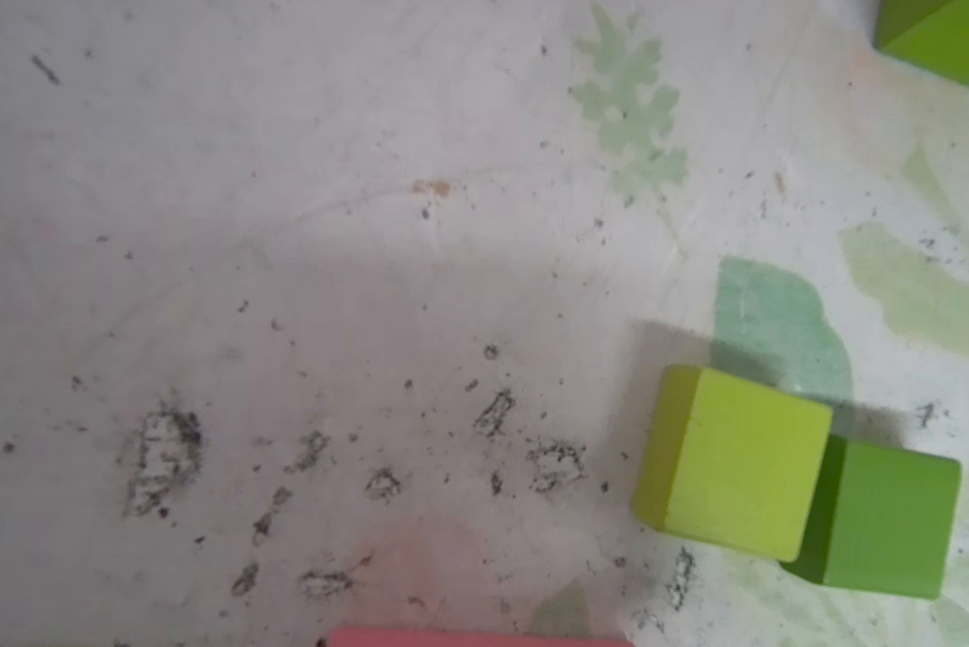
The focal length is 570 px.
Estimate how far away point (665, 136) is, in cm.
11.6
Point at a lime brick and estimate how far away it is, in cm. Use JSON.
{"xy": [738, 439], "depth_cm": 10.7}
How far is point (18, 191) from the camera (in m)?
0.091
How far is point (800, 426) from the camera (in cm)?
11.0
